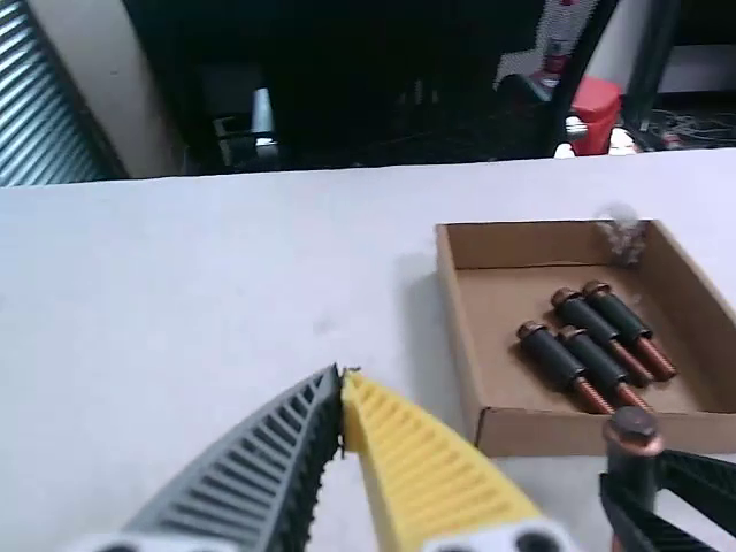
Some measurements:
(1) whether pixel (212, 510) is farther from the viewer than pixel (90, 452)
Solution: No
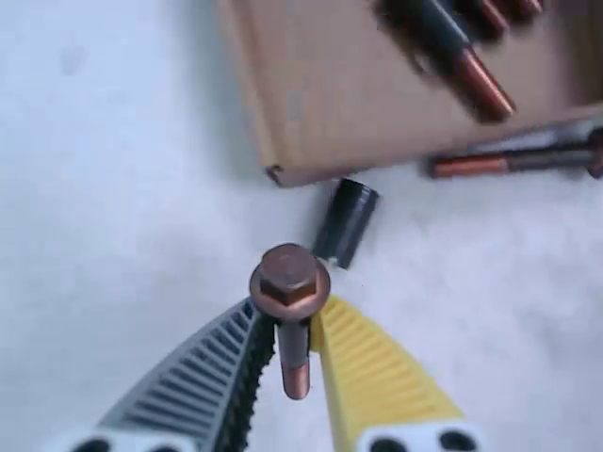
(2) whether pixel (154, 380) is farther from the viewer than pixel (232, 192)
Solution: No
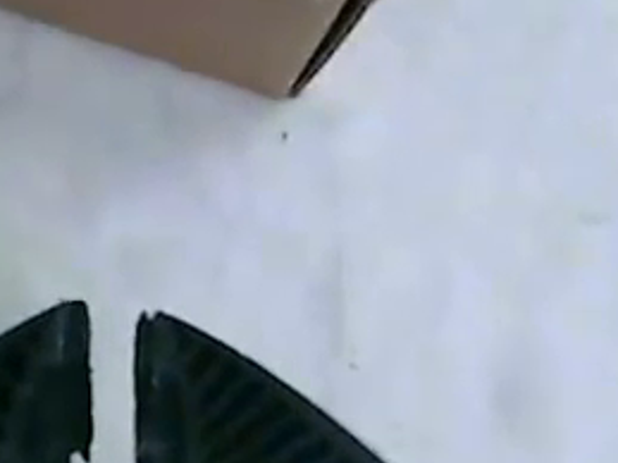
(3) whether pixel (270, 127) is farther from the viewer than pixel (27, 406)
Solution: Yes
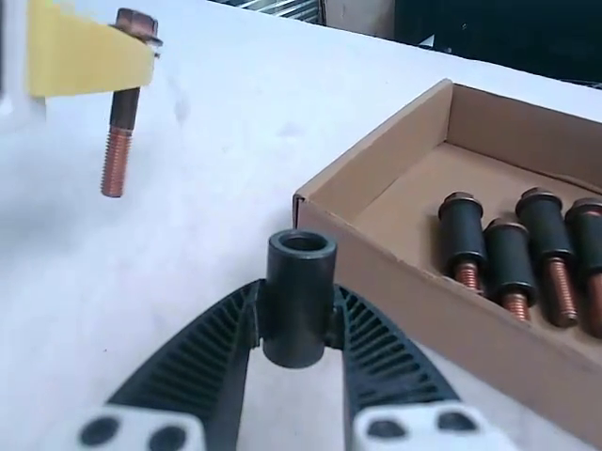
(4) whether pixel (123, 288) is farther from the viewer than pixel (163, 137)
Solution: No
